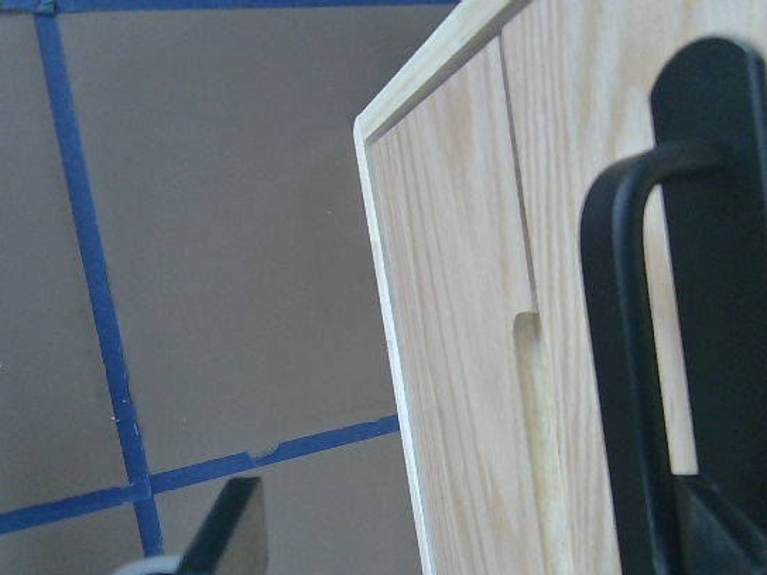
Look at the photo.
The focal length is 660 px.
What vertical offset, in the gripper frame, lies between the handle at [629, 425] and the gripper's approach axis? Answer in mm.
Answer: up 26
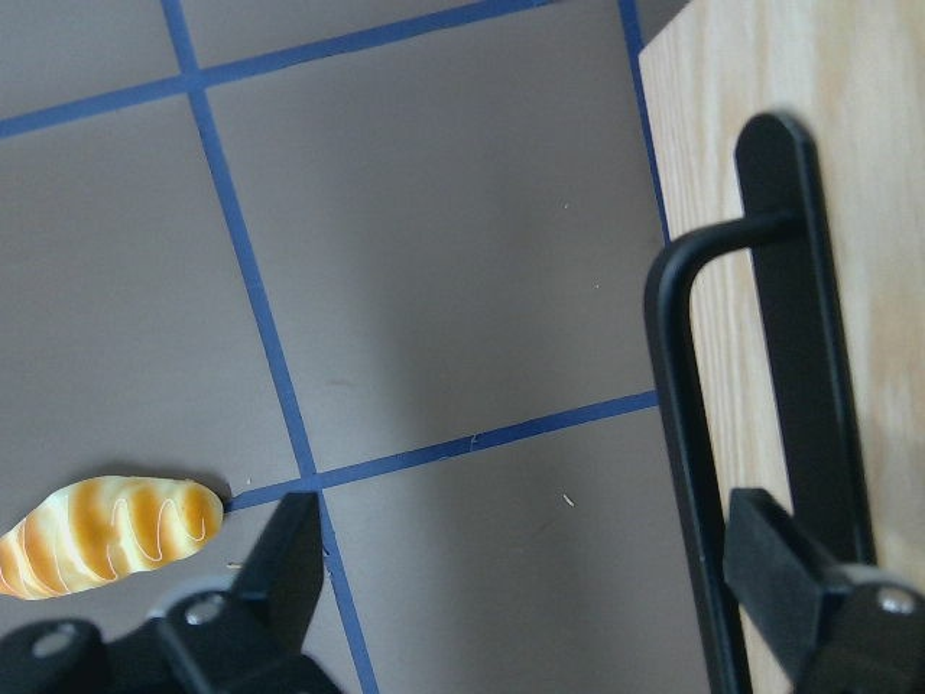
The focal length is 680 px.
What vertical offset, in the gripper frame, lies between the bread roll at [101, 534] and the gripper's approach axis? Answer in mm.
Answer: down 101
